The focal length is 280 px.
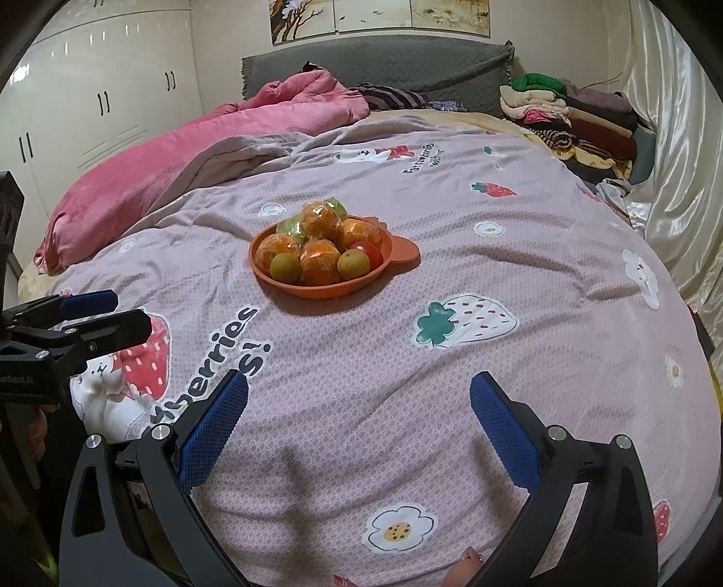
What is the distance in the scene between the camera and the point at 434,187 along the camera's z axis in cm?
36.7

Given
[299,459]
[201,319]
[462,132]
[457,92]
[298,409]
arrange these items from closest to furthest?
[299,459] → [298,409] → [201,319] → [462,132] → [457,92]

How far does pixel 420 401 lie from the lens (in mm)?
149

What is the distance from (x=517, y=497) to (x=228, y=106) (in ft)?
6.201

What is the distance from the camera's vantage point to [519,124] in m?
1.197

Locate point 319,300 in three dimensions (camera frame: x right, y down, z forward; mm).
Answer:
(-31, 2, 222)

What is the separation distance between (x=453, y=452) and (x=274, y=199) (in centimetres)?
35.5

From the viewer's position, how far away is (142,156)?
1.281 ft

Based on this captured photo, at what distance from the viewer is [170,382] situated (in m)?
0.175

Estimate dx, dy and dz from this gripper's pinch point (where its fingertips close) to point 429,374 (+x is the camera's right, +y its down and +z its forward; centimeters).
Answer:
(4.2, 1.1, 3.4)

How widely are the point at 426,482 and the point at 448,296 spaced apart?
0.136m

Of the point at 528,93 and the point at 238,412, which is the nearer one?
the point at 238,412

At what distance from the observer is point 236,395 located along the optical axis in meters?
0.099

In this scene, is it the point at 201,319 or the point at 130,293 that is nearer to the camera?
the point at 201,319

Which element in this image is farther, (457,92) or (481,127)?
(457,92)

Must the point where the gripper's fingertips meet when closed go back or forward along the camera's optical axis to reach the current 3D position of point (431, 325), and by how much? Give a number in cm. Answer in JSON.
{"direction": "forward", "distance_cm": 6.5}

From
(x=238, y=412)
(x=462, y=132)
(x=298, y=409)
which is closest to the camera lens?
(x=238, y=412)

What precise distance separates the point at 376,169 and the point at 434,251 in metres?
0.258

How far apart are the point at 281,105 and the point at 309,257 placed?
682mm

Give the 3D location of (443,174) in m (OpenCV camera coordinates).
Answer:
(0.139, -0.199, 0.405)

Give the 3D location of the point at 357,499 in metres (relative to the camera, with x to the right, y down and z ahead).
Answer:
(0.000, 0.107, 0.119)

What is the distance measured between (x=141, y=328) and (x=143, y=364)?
10.8 cm

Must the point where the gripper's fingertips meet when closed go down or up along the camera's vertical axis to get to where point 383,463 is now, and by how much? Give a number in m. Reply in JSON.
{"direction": "down", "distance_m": 0.052}

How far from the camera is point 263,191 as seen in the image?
381mm

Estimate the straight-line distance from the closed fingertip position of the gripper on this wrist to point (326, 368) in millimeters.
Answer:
57

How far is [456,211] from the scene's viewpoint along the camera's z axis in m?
0.301

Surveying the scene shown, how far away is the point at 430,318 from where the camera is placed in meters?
0.197
